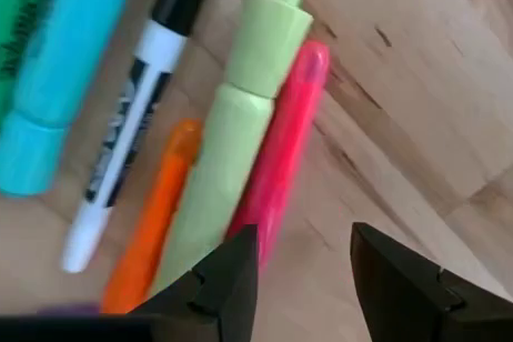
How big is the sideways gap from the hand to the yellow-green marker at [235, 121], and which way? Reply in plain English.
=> 2.1 centimetres left, roughly.
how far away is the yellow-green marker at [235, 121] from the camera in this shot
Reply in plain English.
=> Maybe 9.9 centimetres.
